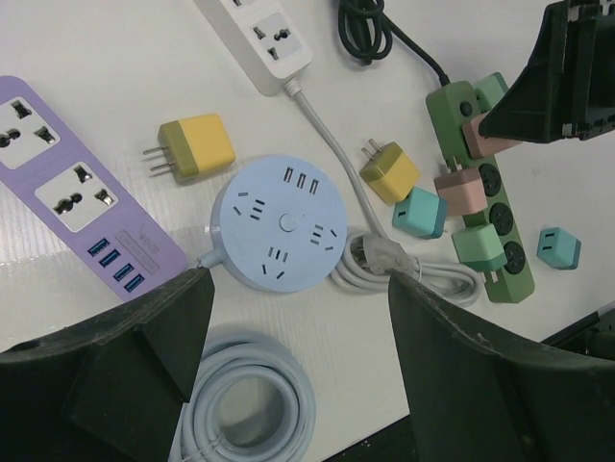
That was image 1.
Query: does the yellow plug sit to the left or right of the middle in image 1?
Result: Left
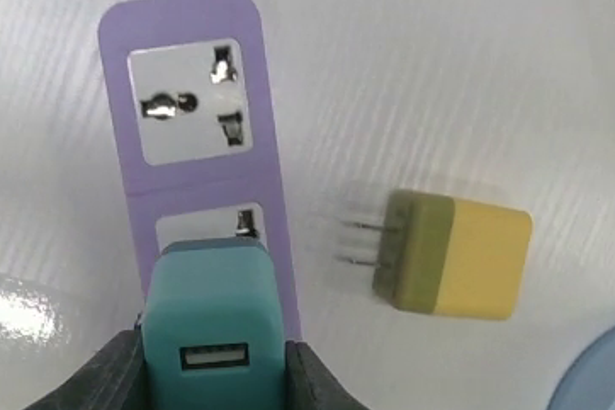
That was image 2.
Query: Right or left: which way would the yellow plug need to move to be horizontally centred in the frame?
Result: Left
